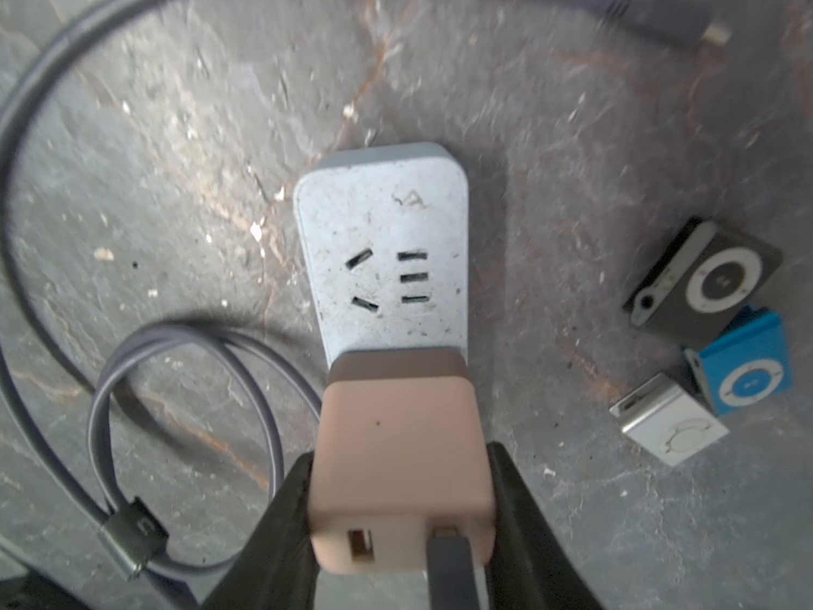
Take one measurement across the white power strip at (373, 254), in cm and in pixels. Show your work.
Actual size ≈ 4.3 cm
Edge pixels: (305, 258), (467, 250)
Size in the image = √((467 - 305)² + (258 - 250)²) = 162 px
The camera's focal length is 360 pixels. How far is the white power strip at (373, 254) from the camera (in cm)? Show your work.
Depth = focal length × actual size / size in the image = 360 × 4.3 / 162 = 9.6 cm
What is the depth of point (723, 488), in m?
0.19
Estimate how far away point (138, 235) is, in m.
0.12
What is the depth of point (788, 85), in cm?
10.3
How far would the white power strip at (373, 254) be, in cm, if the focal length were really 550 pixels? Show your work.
Depth = focal length × actual size / size in the image = 550 × 4.3 / 162 = 14.6 cm
